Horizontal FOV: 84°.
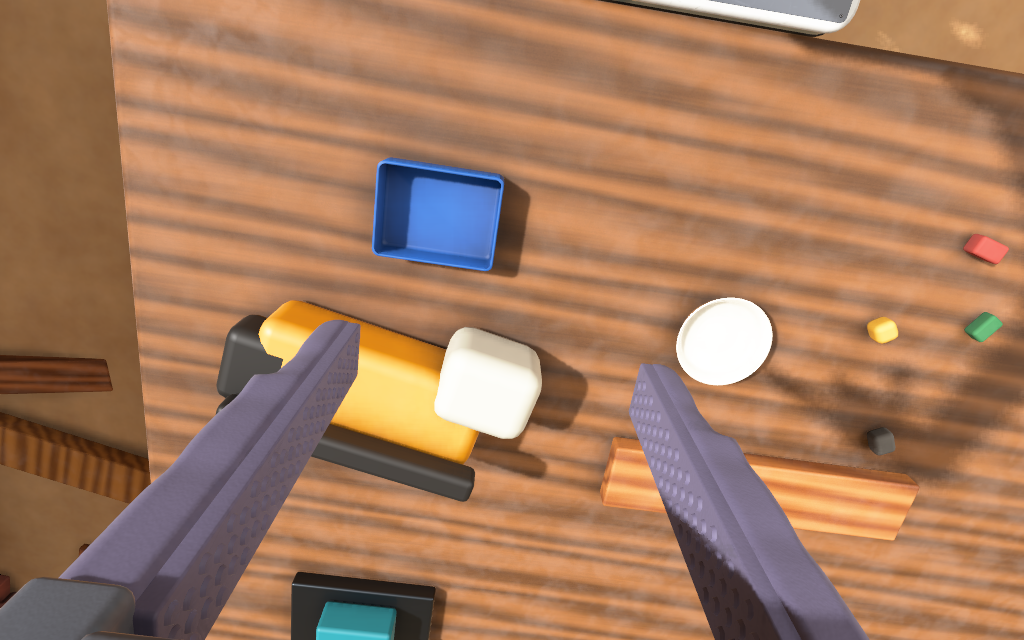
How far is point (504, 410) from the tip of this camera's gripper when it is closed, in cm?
45.0

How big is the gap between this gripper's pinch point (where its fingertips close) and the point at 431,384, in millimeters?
455

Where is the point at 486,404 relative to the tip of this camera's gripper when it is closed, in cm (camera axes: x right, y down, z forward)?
(-2.3, 7.6, 44.0)

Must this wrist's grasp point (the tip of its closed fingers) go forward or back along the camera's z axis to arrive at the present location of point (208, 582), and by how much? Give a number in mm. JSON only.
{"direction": "back", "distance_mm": 86}

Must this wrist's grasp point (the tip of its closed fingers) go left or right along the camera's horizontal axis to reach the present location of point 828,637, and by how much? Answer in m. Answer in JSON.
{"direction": "right", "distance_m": 0.048}

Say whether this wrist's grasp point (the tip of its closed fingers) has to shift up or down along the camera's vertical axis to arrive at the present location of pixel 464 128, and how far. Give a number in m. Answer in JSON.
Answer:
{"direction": "up", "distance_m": 0.216}

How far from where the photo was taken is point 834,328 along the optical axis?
0.686 m

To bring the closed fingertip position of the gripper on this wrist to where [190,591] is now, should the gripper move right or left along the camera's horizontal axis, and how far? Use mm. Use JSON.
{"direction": "left", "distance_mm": 39}

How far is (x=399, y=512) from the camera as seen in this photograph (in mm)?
780

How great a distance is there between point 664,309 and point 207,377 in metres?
0.564

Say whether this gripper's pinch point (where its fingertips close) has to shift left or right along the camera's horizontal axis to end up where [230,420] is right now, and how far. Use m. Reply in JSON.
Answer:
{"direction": "left", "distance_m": 0.049}

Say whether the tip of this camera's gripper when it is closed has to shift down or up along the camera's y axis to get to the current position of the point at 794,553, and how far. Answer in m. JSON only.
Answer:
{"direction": "down", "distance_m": 0.025}

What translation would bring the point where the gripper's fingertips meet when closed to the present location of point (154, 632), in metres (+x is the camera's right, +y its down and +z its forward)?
(-0.040, 0.024, -0.098)

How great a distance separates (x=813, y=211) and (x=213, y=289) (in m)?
0.689

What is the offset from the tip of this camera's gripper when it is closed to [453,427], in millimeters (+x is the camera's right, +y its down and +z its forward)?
(-60, 104, 461)

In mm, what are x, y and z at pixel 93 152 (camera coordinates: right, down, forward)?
(-996, -398, 1358)

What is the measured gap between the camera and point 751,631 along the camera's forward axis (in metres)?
0.087

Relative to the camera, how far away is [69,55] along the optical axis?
1283 mm

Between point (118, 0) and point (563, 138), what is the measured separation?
458 mm

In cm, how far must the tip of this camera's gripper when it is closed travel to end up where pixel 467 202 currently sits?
48.3
